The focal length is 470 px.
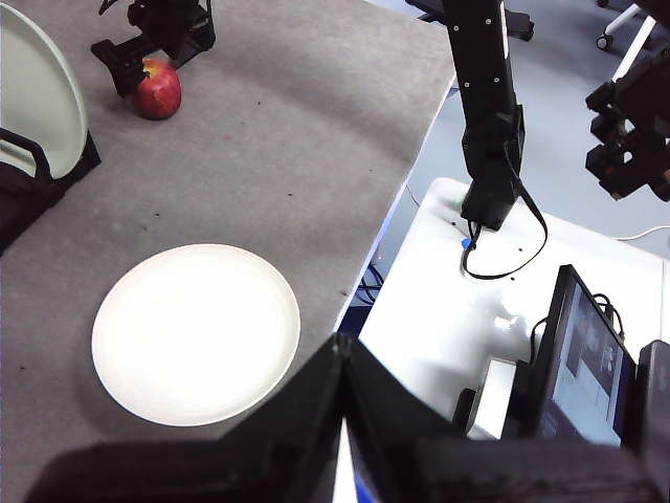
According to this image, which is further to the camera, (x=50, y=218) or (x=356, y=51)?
(x=356, y=51)

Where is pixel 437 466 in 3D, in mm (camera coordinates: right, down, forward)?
(10, 24, 53)

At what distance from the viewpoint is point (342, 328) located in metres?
0.561

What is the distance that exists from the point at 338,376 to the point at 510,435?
12.40 inches

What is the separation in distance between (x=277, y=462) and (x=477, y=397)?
36.1 cm

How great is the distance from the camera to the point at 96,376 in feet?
1.524

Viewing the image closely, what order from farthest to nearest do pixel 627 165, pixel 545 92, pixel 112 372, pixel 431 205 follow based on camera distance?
pixel 545 92 → pixel 431 205 → pixel 112 372 → pixel 627 165

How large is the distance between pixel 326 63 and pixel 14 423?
64.7 cm

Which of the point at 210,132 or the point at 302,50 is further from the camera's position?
the point at 302,50

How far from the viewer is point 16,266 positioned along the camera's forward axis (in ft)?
1.696

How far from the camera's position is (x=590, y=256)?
629 millimetres

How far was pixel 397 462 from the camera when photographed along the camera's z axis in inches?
2.52

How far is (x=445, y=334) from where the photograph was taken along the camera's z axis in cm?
53.8

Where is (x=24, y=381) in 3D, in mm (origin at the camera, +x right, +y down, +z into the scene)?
(-302, 123, 453)

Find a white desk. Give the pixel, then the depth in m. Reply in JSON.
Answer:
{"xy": [470, 314], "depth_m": 0.556}

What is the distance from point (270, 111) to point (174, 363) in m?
0.399

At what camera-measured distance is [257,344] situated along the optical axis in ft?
1.630

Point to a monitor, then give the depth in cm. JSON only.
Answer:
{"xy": [586, 362], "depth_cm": 44.6}

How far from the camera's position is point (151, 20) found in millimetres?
589
